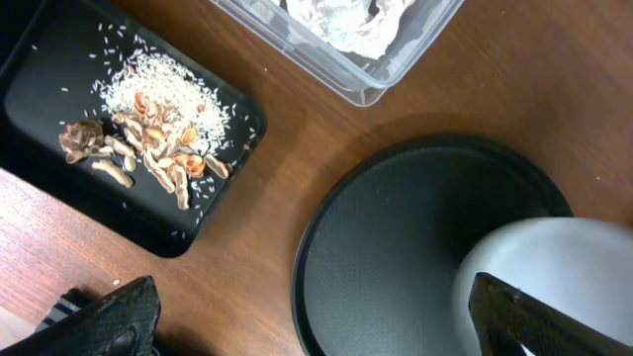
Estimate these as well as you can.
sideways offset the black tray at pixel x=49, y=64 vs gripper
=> left 27.6 cm
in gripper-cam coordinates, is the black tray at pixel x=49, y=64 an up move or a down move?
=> up
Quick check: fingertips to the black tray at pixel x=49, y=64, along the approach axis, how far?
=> 27.4 cm
